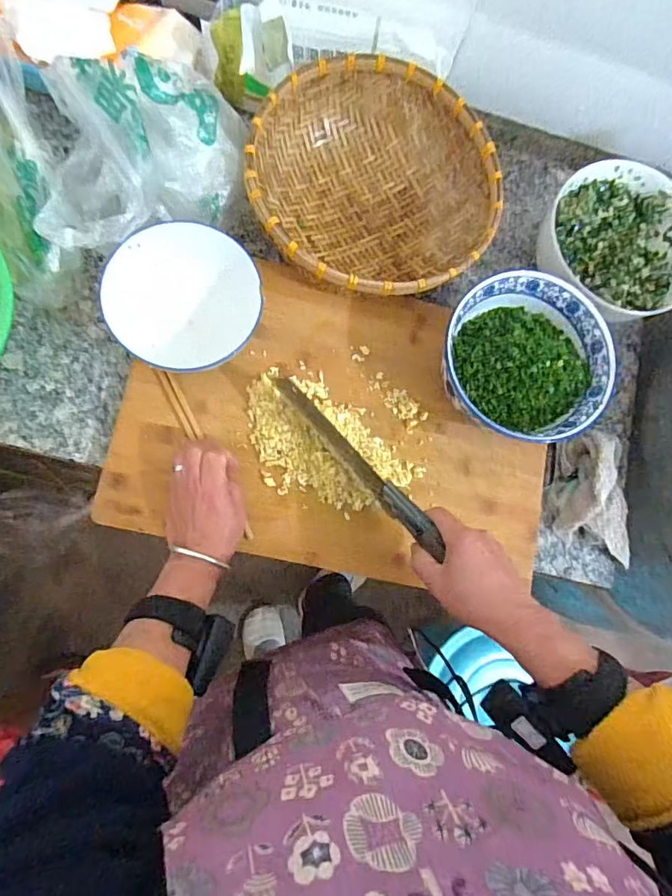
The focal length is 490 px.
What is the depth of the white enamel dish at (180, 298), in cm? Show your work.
Endpoints: (99, 297), (263, 297)
Physical span ~ 16.6 cm
Span in the image = 263 - 99 = 164 px
Depth = focal length * physical span / span in the image = 490 * 16.6 / 164 = 49.6 cm
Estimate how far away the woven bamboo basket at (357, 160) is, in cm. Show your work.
Endpoints: (243, 175), (502, 175)
Physical span ~ 29.3 cm
Span in the image = 502 - 243 = 259 px
Depth = focal length * physical span / span in the image = 490 * 29.3 / 259 = 55.4 cm
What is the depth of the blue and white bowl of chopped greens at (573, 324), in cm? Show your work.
Endpoints: (531, 269), (531, 443)
Physical span ~ 18.6 cm
Span in the image = 443 - 269 = 174 px
Depth = focal length * physical span / span in the image = 490 * 18.6 / 174 = 52.4 cm
